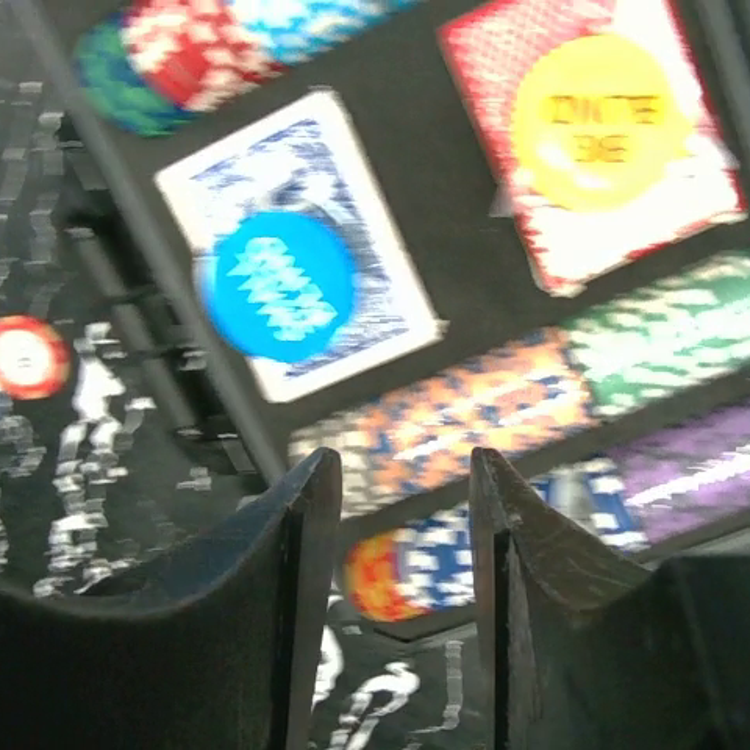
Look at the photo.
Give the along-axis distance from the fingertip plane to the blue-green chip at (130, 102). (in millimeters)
Roughly 135 mm.
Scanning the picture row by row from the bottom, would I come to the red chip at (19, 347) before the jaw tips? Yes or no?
No.
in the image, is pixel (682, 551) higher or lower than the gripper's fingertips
In the image, pixel (682, 551) appears lower than the gripper's fingertips.
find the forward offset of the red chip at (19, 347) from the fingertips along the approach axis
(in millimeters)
Still 134 mm.
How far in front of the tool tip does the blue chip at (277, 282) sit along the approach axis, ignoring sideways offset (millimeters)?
Around 85 mm forward.
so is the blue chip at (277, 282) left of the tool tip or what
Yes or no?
Yes
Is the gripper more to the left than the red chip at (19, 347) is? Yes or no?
No
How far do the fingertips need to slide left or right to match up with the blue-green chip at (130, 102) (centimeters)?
It comes to 9.3 cm to the left.
